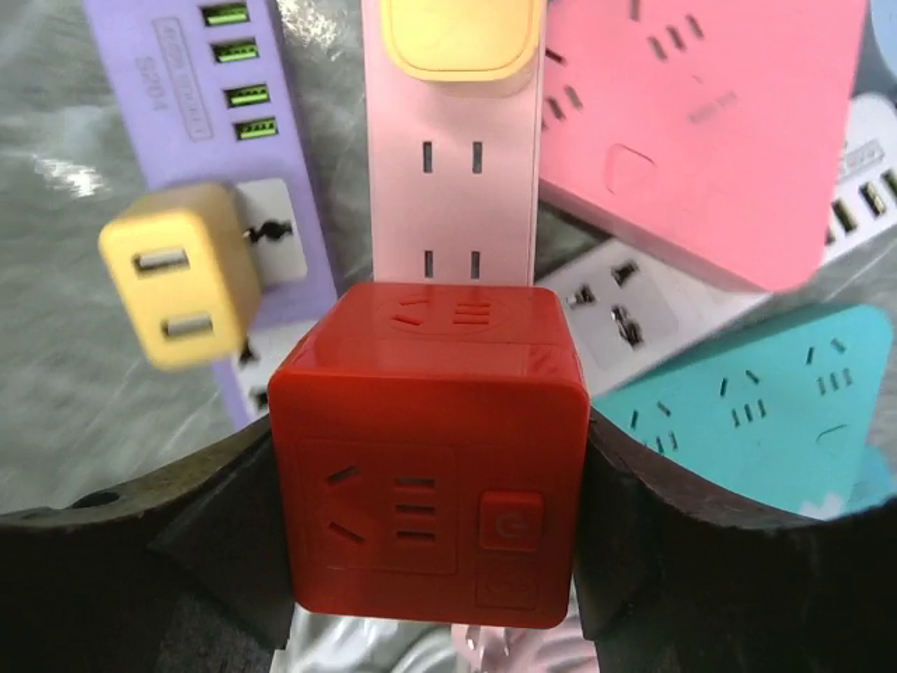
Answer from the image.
Ignoring the half of the frame that the yellow USB plug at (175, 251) is in, which half remains to look at, right or left? Answer: right
After rotating the image 180 degrees, would the red cube socket be shown higher than the purple power strip? Answer: yes
Which side of the red cube socket, left or right from the camera's view, can a gripper come in from sideways with no risk of bumping the yellow USB plug? Answer: right
Subtracting the camera distance of the purple power strip from that of the red cube socket, is the result negative or positive? Answer: negative
If the purple power strip were shoved to the right across the picture, would it head toward the middle or the edge? Answer: the middle
If you removed whichever of the purple power strip or the red cube socket is further left in the image, which would remain? Answer: the red cube socket
